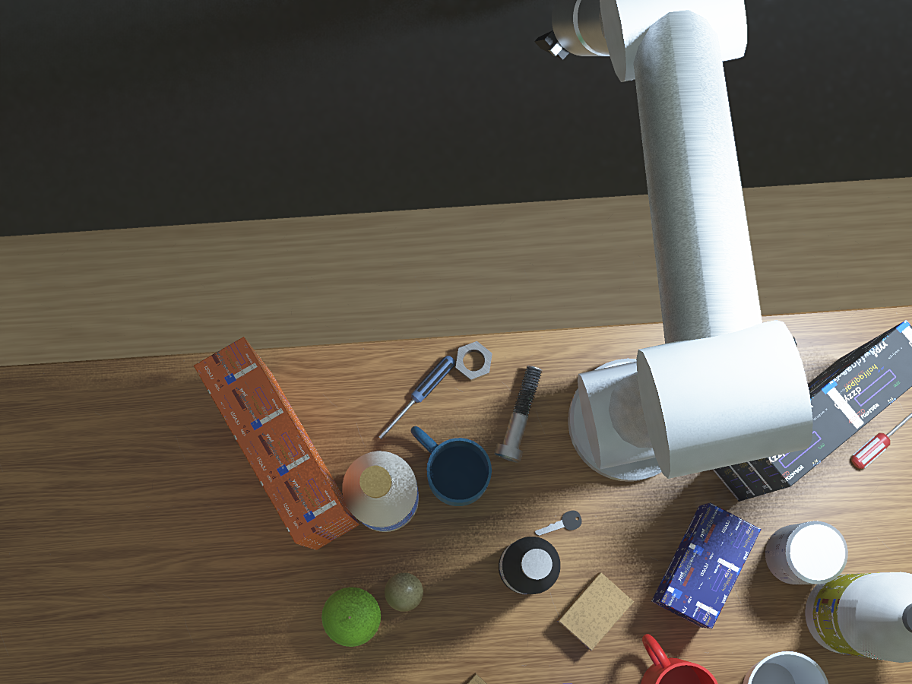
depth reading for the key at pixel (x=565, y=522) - 6 feet
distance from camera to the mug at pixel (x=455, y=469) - 6 feet
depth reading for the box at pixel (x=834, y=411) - 5 feet
